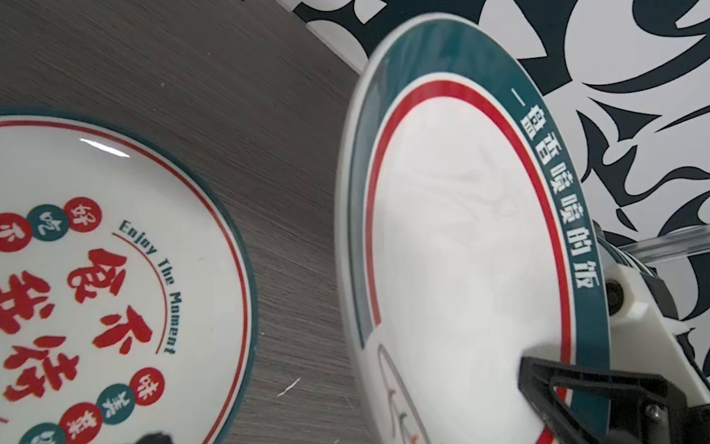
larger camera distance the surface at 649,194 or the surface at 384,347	the surface at 649,194
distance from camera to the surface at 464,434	17.0cm
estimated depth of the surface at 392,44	15.0cm
